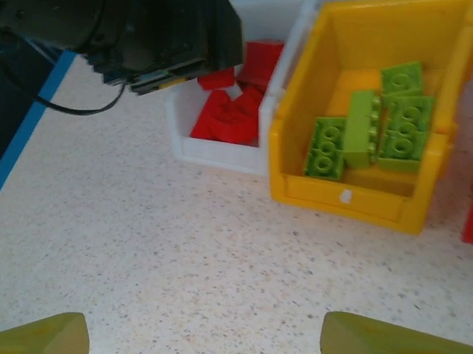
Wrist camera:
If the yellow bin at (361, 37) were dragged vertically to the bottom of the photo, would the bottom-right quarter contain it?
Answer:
yes
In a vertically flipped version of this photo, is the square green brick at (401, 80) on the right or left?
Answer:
right
